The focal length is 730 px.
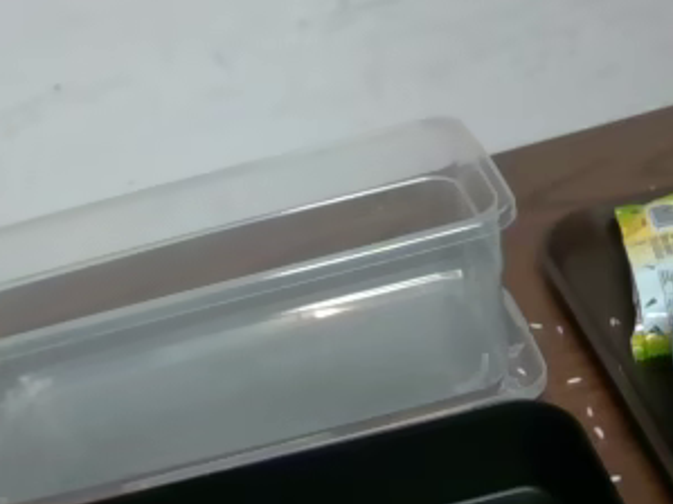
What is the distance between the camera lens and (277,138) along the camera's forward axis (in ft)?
2.015

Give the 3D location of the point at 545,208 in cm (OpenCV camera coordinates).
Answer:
(15.2, -3.1, 52.8)

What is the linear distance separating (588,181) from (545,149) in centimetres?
7.9

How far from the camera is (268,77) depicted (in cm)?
59.2

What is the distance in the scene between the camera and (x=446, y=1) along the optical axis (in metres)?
0.581

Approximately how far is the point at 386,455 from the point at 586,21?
443 millimetres

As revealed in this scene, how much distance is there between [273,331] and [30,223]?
0.193 meters

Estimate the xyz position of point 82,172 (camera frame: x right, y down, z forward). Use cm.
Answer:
(-20.7, -6.4, 61.0)

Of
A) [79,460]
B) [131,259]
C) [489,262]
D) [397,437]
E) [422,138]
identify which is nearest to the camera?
[397,437]

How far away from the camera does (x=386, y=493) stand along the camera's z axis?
302 millimetres

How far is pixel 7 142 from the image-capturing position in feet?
1.949

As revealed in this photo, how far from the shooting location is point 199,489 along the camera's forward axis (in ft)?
0.983

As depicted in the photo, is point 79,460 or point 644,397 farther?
point 79,460

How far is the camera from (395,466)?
0.298 m

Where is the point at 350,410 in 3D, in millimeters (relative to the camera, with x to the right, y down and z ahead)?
(7, 80, 365)

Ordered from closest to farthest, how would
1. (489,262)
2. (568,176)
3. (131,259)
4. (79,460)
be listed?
(489,262)
(79,460)
(131,259)
(568,176)

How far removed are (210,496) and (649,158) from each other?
42.3 cm

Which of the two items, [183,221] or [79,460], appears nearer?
[79,460]

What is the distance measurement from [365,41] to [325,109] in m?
0.062

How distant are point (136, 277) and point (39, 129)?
210 mm

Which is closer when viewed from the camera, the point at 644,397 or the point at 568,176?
the point at 644,397

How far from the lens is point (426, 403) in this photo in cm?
36.5

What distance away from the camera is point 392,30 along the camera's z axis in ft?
1.922
